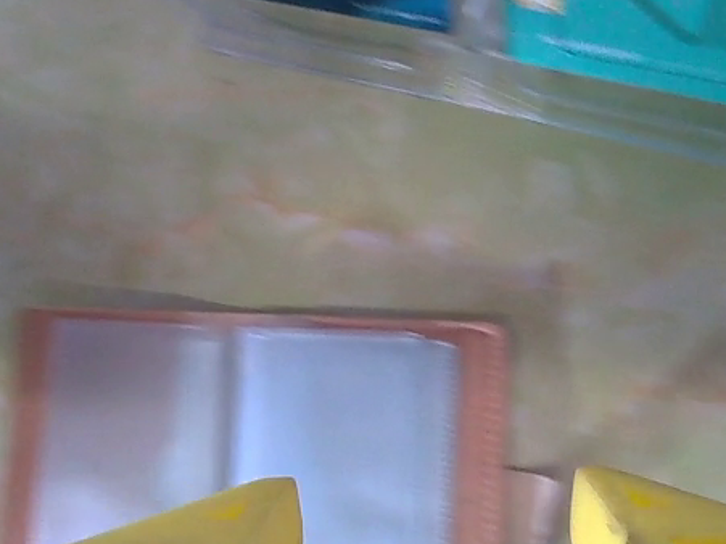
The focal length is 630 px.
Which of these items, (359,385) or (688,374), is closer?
(688,374)

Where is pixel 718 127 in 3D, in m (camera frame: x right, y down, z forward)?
(0.097, -0.039, 0.162)

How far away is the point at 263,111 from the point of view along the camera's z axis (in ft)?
0.69

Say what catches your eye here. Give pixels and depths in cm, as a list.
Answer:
- teal card (709, 5): 13.1 cm

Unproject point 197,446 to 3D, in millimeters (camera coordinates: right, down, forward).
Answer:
(-53, 56, 209)

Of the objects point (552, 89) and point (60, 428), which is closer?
point (552, 89)

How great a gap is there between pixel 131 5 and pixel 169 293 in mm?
106

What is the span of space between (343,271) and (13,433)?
0.445 feet

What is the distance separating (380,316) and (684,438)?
91mm

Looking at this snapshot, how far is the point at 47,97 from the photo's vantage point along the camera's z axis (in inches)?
9.44

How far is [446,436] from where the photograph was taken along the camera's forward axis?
182mm

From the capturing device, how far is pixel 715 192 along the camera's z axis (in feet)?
0.53

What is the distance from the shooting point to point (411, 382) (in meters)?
0.19

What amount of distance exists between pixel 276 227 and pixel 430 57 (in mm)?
73

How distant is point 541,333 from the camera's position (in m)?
0.17

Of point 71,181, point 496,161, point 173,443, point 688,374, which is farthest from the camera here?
point 71,181

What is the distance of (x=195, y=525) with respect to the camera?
0.08 m

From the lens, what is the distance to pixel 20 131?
24.3 centimetres
